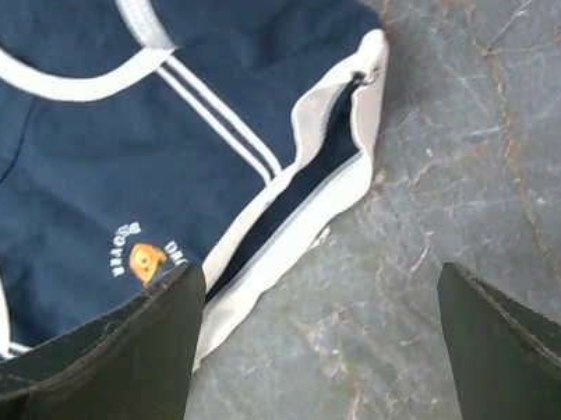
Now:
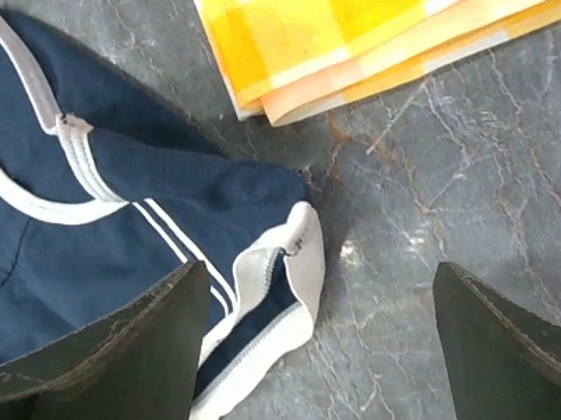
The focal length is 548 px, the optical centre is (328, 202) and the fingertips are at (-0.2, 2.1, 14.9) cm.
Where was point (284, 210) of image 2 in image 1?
[351, 44]
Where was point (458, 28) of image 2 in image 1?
out of view
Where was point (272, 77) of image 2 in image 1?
out of view
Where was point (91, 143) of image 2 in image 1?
out of view
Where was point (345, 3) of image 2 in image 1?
out of view
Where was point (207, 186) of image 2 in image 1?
[270, 17]
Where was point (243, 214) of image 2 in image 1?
[290, 67]
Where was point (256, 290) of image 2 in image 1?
[312, 142]
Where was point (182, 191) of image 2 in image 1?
[242, 23]
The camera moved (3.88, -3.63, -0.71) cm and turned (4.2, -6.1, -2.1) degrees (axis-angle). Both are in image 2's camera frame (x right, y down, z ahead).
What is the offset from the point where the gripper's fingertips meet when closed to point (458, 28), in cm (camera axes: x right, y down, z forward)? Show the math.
In image 1: out of view, so can't triangulate
Estimated depth ≈ 16.0 cm
Right of the camera = (x − centre x) × depth ÷ focal length = (458 − 328) × 16.0 ÷ 548 = 3.8 cm
Down from the camera = (y − centre y) × depth ÷ focal length = (28 − 202) × 16.0 ÷ 548 = -5.1 cm
From the fingertips = (right, down, depth) − fingertips = (3.8, -5.1, 16.0) − (-0.2, 2.1, 14.9) = (4.0, -7.2, 1.1) cm
Between the fingers? no
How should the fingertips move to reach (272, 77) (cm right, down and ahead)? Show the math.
In image 1: out of view, so can't triangulate
Estimated depth ≈ 17.3 cm
Right of the camera = (x − centre x) × depth ÷ focal length = (272 − 328) × 17.3 ÷ 548 = -1.8 cm
Down from the camera = (y − centre y) × depth ÷ focal length = (77 − 202) × 17.3 ÷ 548 = -3.9 cm
From the fingertips = (right, down, depth) − fingertips = (-1.8, -3.9, 17.3) − (-0.2, 2.1, 14.9) = (-1.6, -6.0, 2.4) cm
Between the fingers? no
